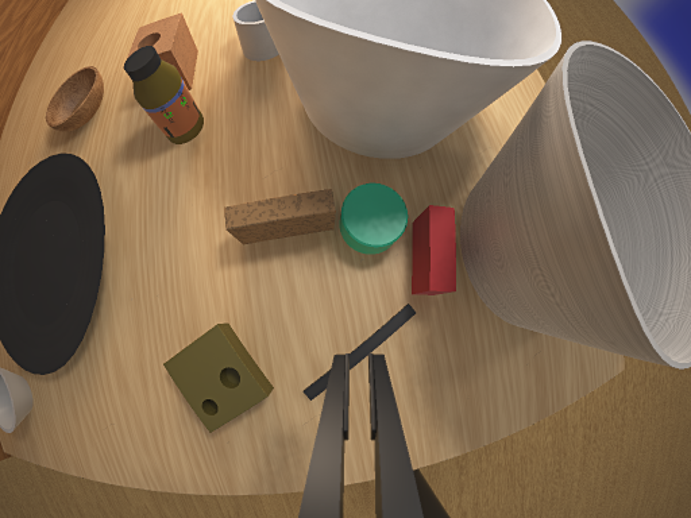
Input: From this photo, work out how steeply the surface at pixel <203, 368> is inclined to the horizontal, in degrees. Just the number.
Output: 0
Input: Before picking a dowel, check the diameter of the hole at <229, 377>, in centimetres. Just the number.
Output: 1.7
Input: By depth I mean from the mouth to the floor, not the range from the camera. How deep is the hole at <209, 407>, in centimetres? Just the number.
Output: 1.7
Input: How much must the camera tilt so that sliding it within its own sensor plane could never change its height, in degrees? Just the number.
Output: 10
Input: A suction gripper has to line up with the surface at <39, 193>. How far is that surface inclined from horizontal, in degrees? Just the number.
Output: 18
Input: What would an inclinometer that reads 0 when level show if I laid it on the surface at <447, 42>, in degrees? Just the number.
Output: 78
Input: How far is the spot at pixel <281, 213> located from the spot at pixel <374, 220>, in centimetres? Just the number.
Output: 7.2
